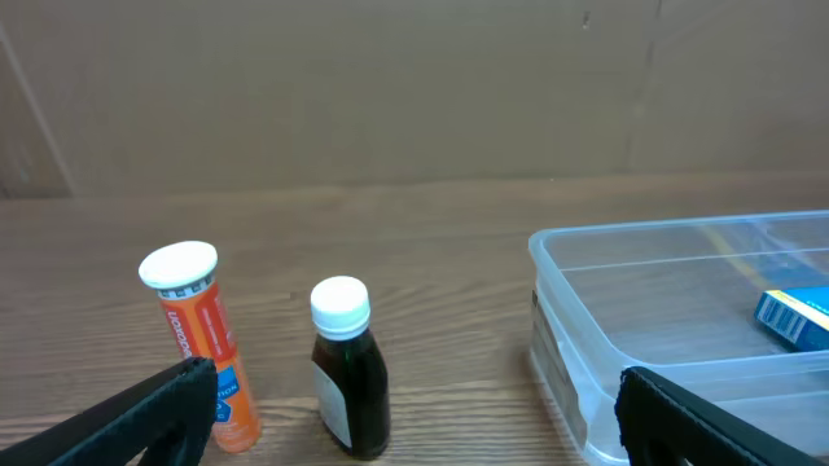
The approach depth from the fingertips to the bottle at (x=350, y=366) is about 9.6 centimetres.
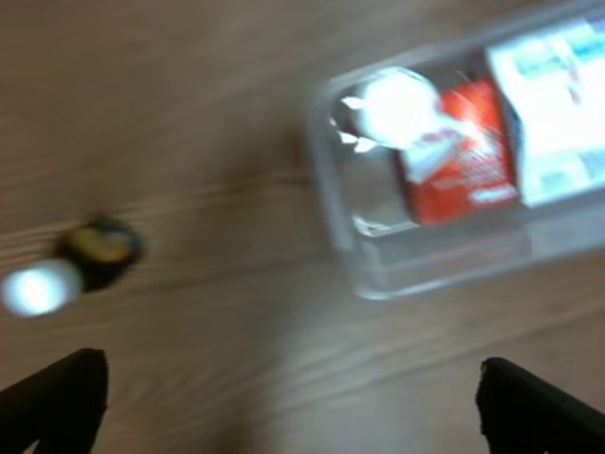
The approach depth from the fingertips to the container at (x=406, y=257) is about 22.7 centimetres.
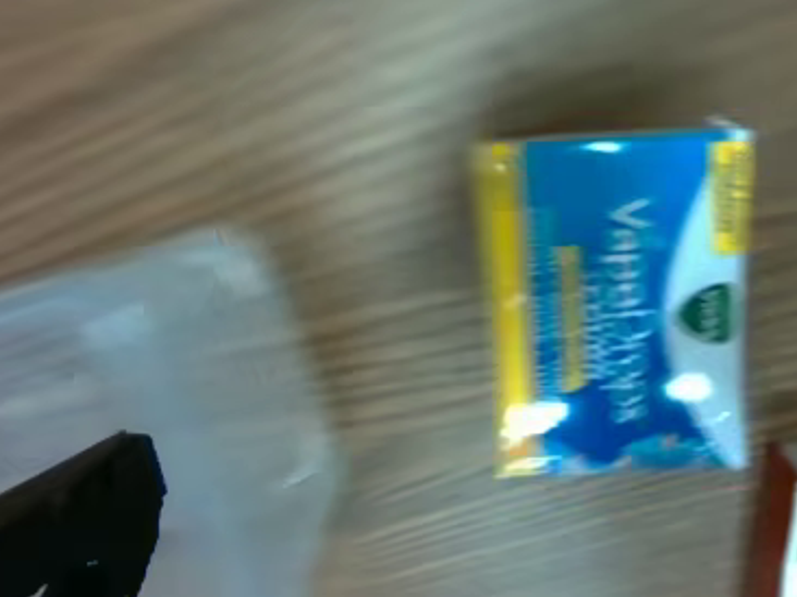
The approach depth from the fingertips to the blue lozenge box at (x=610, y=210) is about 9.8 centimetres.
